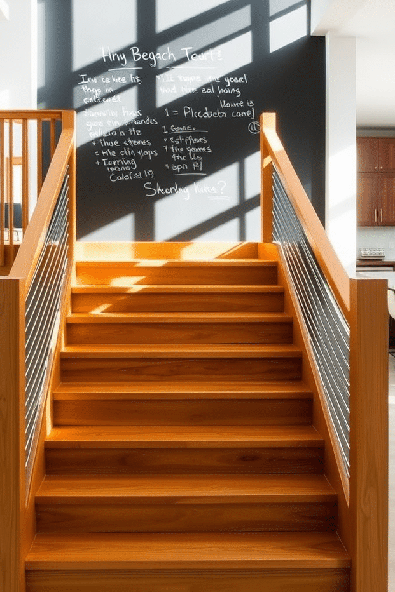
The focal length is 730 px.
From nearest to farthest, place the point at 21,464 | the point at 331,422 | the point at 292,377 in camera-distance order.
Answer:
the point at 21,464, the point at 331,422, the point at 292,377

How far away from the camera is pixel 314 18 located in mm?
5627

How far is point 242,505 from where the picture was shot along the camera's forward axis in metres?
3.05

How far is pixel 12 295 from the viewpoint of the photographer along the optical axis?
2.66 m

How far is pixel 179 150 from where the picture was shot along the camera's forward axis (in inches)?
229

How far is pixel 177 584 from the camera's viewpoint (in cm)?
279

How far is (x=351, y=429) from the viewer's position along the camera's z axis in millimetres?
2817

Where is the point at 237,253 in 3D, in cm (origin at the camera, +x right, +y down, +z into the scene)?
(30, -32, 539)

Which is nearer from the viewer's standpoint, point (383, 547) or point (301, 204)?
point (383, 547)

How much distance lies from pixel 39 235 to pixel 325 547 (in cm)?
175

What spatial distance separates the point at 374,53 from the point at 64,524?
4927 mm

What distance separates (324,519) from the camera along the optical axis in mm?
3083

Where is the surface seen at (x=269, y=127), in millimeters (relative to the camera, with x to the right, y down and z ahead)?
(478, -1118, 4777)

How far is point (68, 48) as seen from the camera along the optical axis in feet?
18.7

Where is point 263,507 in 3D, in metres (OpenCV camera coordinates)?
(0.27, 0.86, 3.06)

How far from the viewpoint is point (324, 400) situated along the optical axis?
3392 millimetres

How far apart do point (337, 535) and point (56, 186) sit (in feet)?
6.89

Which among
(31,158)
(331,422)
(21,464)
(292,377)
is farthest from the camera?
(31,158)

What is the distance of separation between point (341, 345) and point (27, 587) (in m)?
2.75

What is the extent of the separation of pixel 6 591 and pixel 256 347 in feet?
5.93

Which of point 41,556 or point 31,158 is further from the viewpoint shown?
point 31,158

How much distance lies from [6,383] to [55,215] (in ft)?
4.95
